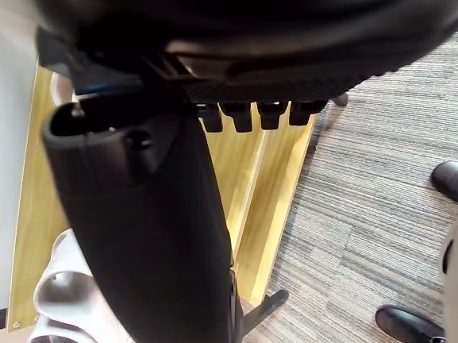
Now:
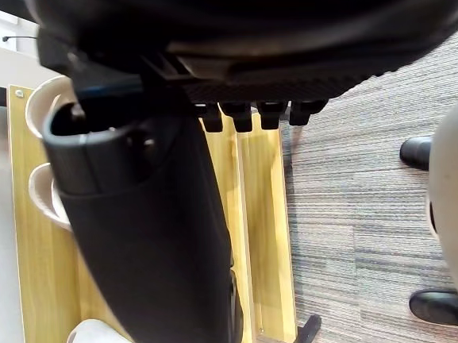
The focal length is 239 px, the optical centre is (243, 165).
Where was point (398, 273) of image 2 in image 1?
[377, 283]
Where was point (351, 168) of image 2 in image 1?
[375, 170]
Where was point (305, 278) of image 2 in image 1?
[287, 256]
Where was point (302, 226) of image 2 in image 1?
[302, 209]
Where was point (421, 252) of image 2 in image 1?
[409, 273]
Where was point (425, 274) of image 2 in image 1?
[404, 293]
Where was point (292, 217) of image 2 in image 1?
[297, 198]
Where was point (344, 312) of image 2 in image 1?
[312, 297]
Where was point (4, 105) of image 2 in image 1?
out of view
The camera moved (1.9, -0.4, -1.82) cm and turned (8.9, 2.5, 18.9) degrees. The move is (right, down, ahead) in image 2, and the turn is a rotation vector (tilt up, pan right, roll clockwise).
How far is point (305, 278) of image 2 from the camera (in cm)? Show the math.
Same point in image 1: (287, 256)
Lens distortion: small
With the camera's turn undone = (287, 256) rotated by (-8.9, -2.5, -18.9) degrees = (314, 280)
Disparity in x = 314 − 305 = 9 px, too small to triangulate
Depth by eye ≈ 63.9 cm
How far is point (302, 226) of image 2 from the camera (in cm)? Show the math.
Same point in image 1: (302, 209)
Lens distortion: small
With the camera's turn undone = (302, 209) rotated by (-8.9, -2.5, -18.9) degrees = (311, 227)
Disparity in x = 311 − 302 = 9 px, too small to triangulate
Depth by eye ≈ 64.5 cm
